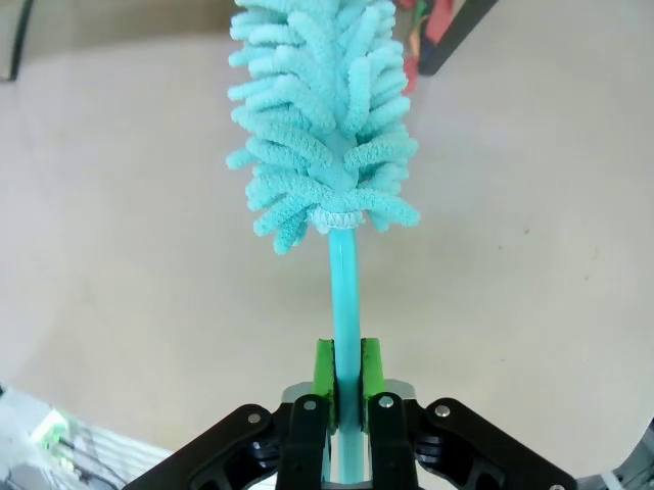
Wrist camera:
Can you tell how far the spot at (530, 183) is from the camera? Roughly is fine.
25 cm

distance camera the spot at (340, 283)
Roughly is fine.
12 cm

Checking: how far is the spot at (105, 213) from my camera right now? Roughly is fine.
28 cm

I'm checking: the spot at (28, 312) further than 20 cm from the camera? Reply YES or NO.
YES

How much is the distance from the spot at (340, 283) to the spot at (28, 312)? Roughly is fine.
40 cm

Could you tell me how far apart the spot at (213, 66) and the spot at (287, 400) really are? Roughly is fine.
24 cm

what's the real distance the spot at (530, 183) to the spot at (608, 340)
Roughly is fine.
19 cm

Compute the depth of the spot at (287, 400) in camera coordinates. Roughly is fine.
11 cm

